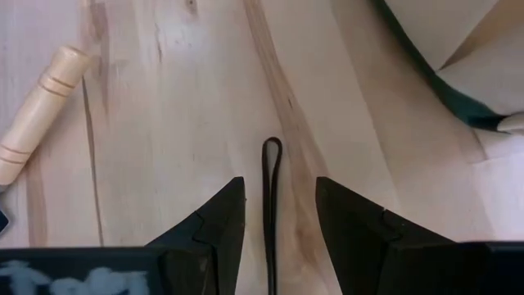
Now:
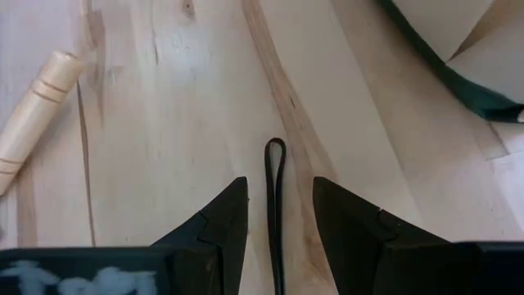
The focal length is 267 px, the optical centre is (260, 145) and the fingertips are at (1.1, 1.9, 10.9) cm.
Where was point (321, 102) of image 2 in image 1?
[317, 103]
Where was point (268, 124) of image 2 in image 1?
[266, 124]
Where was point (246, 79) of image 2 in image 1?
[246, 79]
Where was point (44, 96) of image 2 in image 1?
[52, 90]
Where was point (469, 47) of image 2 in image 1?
[459, 59]
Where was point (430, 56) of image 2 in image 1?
[423, 65]
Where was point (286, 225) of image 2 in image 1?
[279, 219]
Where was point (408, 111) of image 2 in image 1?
[399, 116]
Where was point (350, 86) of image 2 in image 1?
[345, 89]
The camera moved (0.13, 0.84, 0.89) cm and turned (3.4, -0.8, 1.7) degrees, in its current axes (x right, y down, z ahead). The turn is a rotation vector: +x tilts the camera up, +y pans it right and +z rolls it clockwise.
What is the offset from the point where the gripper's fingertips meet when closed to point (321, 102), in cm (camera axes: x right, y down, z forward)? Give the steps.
In image 1: (317, 103)
Lens distortion: small
With the camera's turn undone = (317, 103) rotated by (-3.4, 0.8, -1.7) degrees = (319, 117)
Parallax in y = 117 - 102 = 15 px
Pixels from centre = 117 - 145 = -28 px
Depth = (focal length × move down - pixels from centre × move ahead) / parallax = (267 × 0.84 - (-28) × 0.89) / 15 = (224.28 - (-24.92)) / 15 = 249.2 / 15 = 16.6 cm
Right of the camera = (x - centre x) × depth / focal length = (321 - 260) × 16.6 / 267 = 3.8 cm
Down from the camera = (y - centre y) × depth / focal length = (102 - 145) × 16.6 / 267 = -2.7 cm
From the fingertips = (right, down, depth) - fingertips = (3.8, -2.7, 16.6) - (1.1, 1.9, 10.9) = (2.7, -4.6, 5.7) cm
Between the fingers? no
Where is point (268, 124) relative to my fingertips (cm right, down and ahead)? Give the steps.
In image 1: (266, 124)
Lens distortion: small, but the point shifts too little to triangulate reliably
Depth by eye ≈ 15.6 cm
Right of the camera = (x - centre x) × depth / focal length = (268 - 260) × 15.6 / 267 = 0.5 cm
Down from the camera = (y - centre y) × depth / focal length = (124 - 145) × 15.6 / 267 = -1.2 cm
From the fingertips = (right, down, depth) - fingertips = (0.5, -1.2, 15.6) - (1.1, 1.9, 10.9) = (-0.6, -3.1, 4.7) cm
Between the fingers? no
